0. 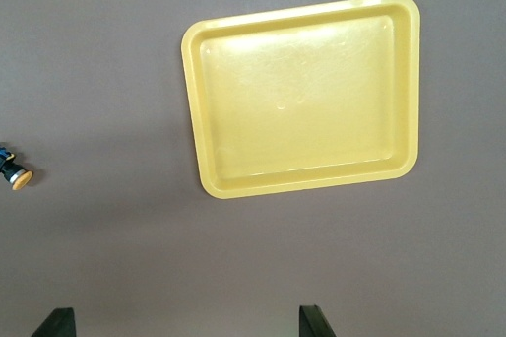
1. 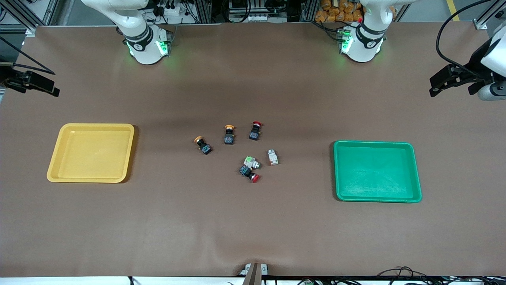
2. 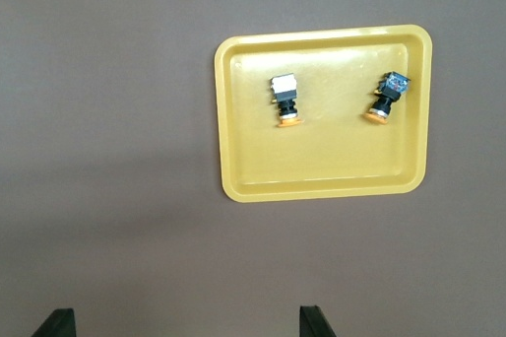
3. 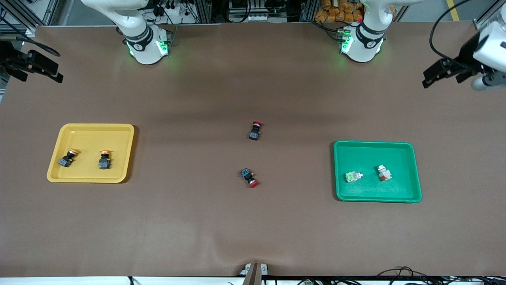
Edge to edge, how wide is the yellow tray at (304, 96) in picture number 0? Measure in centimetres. 33.5 centimetres
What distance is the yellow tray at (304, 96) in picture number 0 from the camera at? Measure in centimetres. 57.6 centimetres
